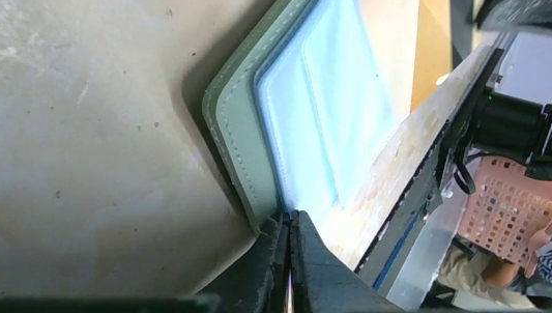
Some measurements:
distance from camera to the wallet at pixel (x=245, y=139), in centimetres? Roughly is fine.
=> 11 centimetres
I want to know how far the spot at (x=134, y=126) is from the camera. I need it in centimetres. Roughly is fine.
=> 8 centimetres
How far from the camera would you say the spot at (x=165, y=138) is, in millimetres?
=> 93 millimetres
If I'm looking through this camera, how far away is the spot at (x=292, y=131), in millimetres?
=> 120 millimetres
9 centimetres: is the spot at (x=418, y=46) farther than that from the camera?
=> Yes
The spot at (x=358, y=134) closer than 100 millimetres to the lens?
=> No
